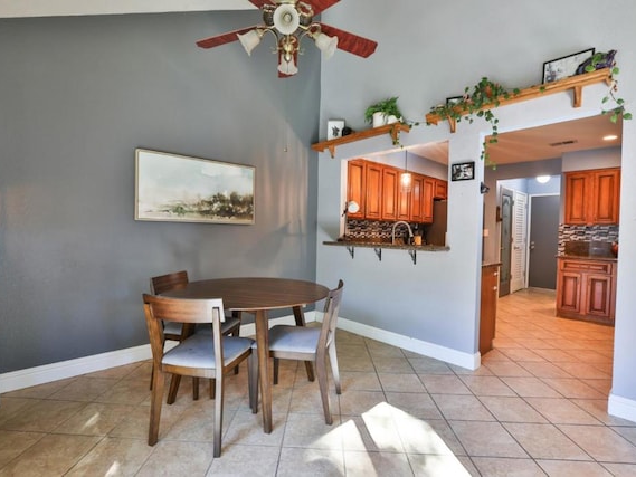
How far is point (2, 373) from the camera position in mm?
2208

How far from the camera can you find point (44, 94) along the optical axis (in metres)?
2.28

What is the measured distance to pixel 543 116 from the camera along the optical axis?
7.98 feet

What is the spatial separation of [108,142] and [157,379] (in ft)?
6.38

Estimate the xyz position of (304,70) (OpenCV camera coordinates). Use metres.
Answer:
(-0.17, -2.06, 3.92)

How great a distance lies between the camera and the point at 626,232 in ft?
6.85

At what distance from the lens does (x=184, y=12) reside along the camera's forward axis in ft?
9.42

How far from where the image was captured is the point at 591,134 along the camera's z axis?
11.6ft

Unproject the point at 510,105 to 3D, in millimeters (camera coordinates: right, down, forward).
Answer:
(1527, -1059, 2579)

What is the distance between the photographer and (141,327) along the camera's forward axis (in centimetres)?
279

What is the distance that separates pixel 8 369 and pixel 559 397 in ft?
13.1

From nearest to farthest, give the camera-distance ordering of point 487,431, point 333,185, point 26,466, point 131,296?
point 26,466
point 487,431
point 131,296
point 333,185

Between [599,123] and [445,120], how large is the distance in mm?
1499

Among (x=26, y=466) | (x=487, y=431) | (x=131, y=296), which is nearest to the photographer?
(x=26, y=466)

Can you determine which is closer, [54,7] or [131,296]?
[54,7]

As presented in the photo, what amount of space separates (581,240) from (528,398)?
3.57 metres

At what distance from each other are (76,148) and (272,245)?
6.54 feet

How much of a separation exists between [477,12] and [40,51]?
3.48 metres

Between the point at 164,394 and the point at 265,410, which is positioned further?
the point at 164,394

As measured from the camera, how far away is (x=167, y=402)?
2.15 metres

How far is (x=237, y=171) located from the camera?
10.9 feet

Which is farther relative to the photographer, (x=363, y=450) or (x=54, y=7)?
(x=54, y=7)

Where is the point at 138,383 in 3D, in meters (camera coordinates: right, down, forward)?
(-1.38, 1.11, 2.40)
